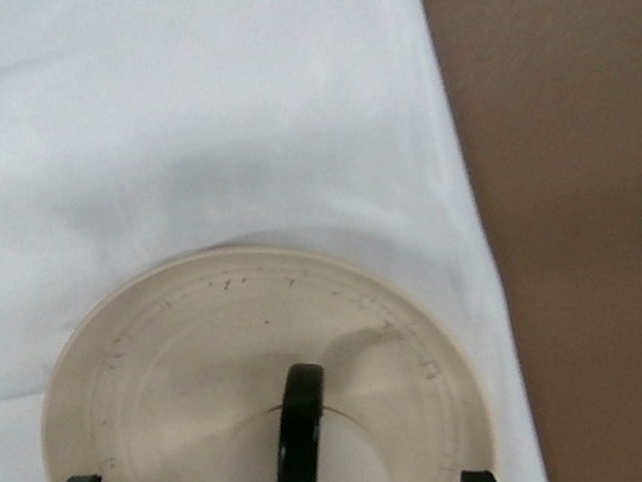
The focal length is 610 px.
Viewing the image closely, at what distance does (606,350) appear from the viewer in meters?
0.306

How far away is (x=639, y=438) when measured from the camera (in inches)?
12.48

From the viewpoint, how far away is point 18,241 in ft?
0.993

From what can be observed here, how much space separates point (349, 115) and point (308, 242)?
6.3 cm

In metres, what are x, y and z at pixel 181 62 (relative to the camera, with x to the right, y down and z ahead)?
(-0.063, -0.081, 0.277)

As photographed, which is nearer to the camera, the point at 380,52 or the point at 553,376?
the point at 380,52

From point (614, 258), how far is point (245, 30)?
0.673 ft

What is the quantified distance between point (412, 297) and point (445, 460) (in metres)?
0.093

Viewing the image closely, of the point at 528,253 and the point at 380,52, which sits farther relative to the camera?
the point at 528,253

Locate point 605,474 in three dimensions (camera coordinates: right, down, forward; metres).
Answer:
(0.154, 0.127, 0.323)

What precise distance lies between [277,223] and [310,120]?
51 mm

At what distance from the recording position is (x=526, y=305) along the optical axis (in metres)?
0.302

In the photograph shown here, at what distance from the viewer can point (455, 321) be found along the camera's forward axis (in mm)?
299

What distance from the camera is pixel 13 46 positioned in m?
0.280

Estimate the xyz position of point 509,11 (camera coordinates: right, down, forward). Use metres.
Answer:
(0.083, -0.101, 0.270)

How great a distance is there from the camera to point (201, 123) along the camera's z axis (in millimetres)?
283

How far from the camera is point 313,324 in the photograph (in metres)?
0.300

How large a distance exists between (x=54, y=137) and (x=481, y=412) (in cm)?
24.7

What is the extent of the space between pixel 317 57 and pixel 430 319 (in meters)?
0.130

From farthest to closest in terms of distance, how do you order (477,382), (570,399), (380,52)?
(570,399) > (477,382) > (380,52)

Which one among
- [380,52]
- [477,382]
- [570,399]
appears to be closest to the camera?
[380,52]

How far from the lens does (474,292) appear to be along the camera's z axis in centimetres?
29.5
